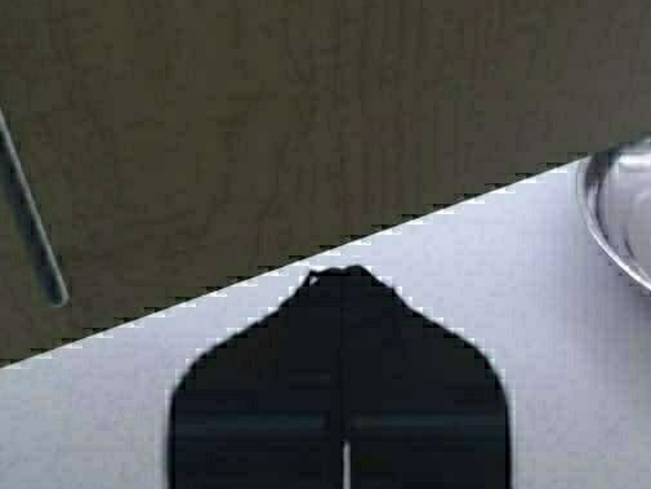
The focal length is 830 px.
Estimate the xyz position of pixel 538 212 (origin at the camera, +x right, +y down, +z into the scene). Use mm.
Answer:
(204, -31, 785)

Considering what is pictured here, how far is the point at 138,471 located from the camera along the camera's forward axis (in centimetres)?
61.1

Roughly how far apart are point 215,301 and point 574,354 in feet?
1.003

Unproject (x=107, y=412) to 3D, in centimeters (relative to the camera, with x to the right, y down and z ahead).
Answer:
(-16.7, 12.9, 64.5)

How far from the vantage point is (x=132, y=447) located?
2.048 ft

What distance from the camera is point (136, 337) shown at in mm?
693

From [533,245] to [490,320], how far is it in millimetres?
99

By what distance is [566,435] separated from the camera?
2.045 ft

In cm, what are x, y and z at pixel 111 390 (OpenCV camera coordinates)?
(-16.8, 11.5, 65.9)

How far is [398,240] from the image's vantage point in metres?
0.761

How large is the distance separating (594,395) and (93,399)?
39.4 centimetres

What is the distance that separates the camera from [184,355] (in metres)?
0.679

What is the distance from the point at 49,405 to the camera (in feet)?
2.133

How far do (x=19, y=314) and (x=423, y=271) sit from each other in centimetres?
47.5

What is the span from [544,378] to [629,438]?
0.259 ft

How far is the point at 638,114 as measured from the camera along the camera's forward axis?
1.324 feet

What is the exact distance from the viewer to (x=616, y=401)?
0.642m
